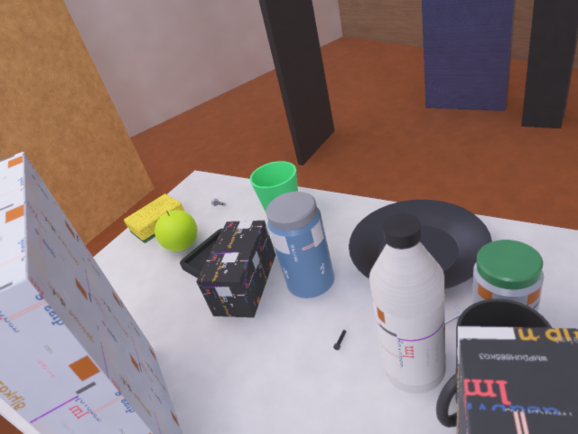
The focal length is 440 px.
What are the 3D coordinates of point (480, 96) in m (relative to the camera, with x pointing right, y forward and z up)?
(1.034, 2.397, 0.650)

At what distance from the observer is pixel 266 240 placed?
63.3 cm

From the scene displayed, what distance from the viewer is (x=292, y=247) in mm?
526

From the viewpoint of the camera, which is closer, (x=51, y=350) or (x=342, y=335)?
(x=51, y=350)

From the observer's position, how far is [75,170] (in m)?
2.132

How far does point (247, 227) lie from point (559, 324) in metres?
0.390

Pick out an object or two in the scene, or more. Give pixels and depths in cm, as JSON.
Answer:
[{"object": "box", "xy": [237, 269], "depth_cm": 55.6}, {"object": "bottle", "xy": [409, 307], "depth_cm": 37.4}, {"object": "sponge", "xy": [149, 217], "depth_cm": 77.3}, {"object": "jar", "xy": [301, 244], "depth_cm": 52.3}]

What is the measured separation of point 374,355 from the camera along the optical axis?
49.8 centimetres

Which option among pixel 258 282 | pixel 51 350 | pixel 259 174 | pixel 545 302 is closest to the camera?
pixel 51 350

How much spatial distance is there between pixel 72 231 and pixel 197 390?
0.745 feet

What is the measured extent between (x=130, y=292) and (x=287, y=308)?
0.256 meters

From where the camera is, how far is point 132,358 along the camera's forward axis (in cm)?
41.3

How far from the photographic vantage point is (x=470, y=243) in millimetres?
585

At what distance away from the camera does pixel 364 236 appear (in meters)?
0.636

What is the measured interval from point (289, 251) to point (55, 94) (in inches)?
74.46

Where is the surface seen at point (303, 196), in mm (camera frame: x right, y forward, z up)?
(18, 538, 25)

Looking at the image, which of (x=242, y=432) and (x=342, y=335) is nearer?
(x=242, y=432)

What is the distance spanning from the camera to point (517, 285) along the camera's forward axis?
41.6cm
